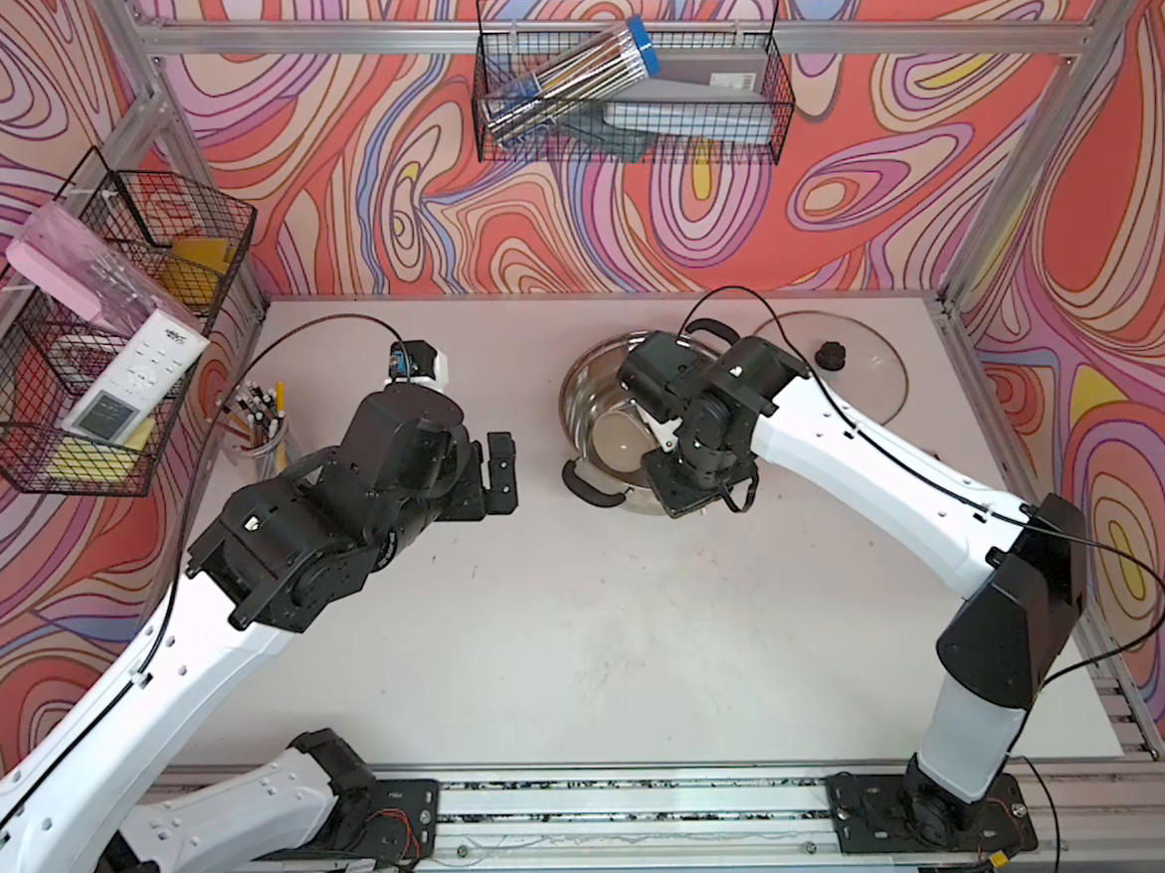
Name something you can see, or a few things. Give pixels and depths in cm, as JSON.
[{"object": "clear pen holder cup", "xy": [250, 416], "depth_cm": 86.1}, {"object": "aluminium rail front", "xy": [1149, 810], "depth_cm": 77.2}, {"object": "tube of pencils blue cap", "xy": [587, 75], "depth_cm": 80.0}, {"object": "yellow sticky notes pad", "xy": [87, 459], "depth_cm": 66.0}, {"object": "pink box in basket", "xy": [75, 261], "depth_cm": 72.0}, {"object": "yellow object in basket", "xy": [192, 272], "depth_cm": 79.5}]
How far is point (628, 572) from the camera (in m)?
0.923
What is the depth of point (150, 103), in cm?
93.6
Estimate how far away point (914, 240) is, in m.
1.193
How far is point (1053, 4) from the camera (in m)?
0.907
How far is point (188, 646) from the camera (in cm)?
40.2
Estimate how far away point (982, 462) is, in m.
1.027
